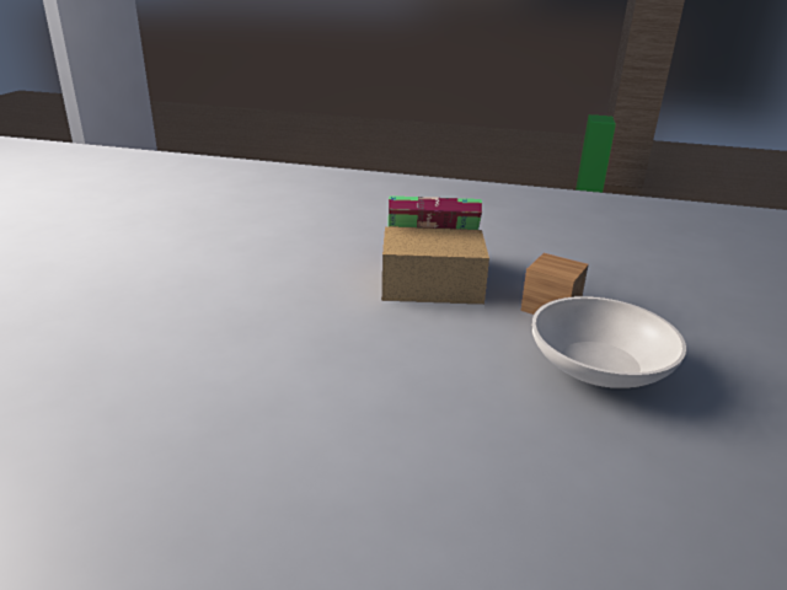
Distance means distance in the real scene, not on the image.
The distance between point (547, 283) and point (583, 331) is 52 millimeters.
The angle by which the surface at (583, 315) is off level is 52 deg.
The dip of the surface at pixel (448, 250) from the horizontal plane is 1 deg.
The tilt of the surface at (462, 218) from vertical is 27 deg.
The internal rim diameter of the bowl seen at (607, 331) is 107 millimeters.
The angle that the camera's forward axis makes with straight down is 62 deg.
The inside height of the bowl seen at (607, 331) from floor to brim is 28 millimeters.
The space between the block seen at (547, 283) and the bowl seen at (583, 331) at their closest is 11 millimeters.
